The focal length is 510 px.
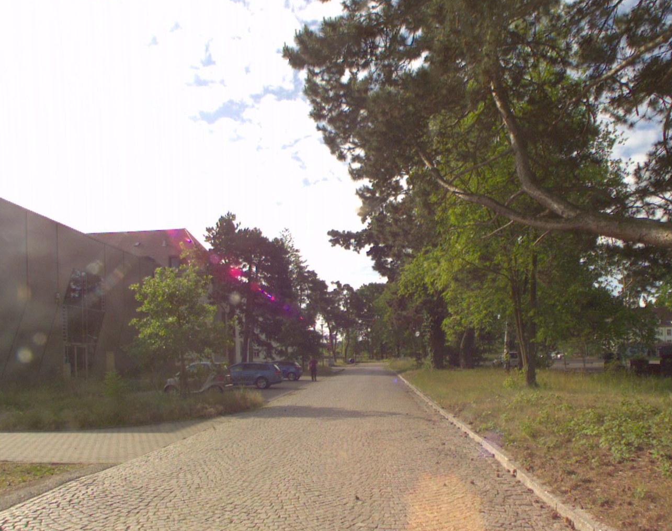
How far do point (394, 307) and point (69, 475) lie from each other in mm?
30909

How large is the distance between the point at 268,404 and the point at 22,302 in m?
18.0

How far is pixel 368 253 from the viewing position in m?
34.2

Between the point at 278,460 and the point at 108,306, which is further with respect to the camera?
the point at 108,306

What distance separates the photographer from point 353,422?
11.4m

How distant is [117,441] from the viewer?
9.87 metres

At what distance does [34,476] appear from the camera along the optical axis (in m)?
6.73

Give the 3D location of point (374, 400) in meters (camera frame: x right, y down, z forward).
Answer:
(1.39, 4.75, 17.50)

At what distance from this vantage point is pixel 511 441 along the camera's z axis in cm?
771

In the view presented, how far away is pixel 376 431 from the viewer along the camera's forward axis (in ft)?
32.6

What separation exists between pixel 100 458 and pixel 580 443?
7.44 meters

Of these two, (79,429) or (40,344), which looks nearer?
(79,429)

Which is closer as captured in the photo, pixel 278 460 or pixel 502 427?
pixel 278 460

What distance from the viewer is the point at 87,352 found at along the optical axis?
3386 cm

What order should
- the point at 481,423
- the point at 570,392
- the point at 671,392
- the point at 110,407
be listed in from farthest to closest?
the point at 570,392 → the point at 110,407 → the point at 671,392 → the point at 481,423

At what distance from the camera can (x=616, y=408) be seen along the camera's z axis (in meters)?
9.11

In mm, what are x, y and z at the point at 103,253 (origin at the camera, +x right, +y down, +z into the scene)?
(-16593, -600, 37432)

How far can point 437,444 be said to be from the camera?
8.15 m

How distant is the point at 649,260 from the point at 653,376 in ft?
17.3

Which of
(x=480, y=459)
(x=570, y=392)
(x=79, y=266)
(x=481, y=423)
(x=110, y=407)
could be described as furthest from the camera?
(x=79, y=266)

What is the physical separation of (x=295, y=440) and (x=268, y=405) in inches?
337

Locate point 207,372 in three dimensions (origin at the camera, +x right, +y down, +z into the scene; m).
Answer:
(-4.62, 3.86, 18.01)

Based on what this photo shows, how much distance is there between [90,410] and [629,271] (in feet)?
50.2
